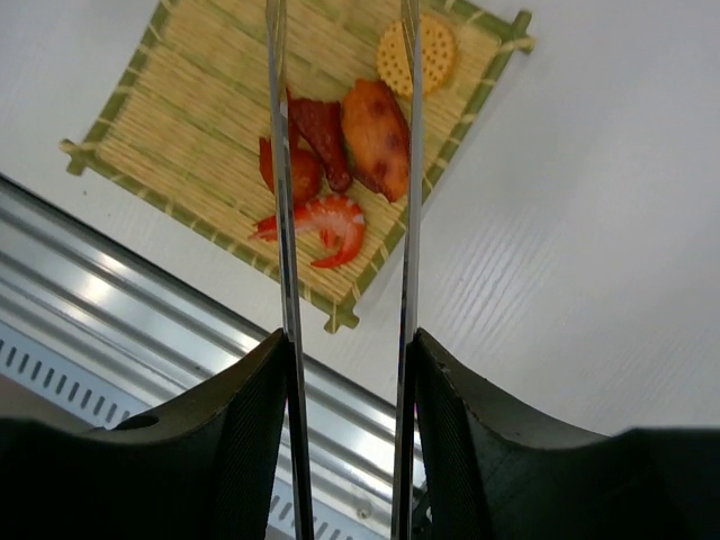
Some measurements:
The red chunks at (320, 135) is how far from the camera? 27.2 centimetres.
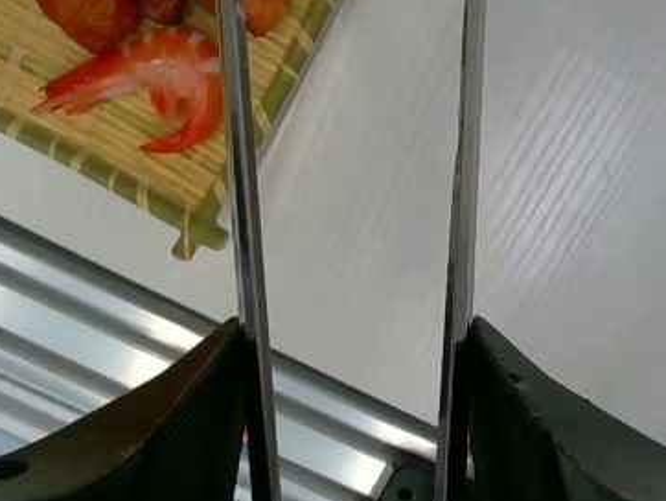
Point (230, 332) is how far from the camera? 12.8 centimetres.
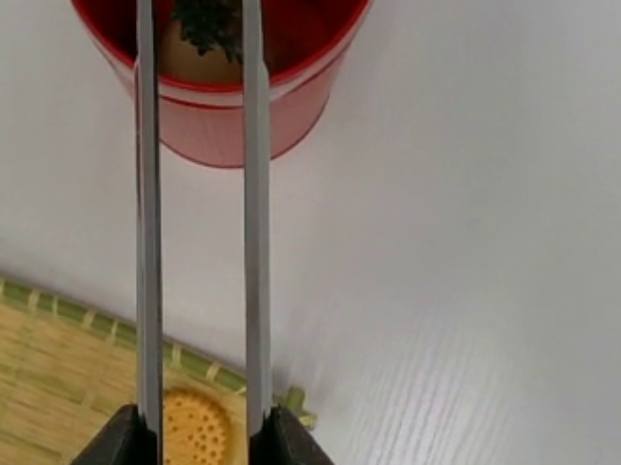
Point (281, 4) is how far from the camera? 37.7 centimetres.
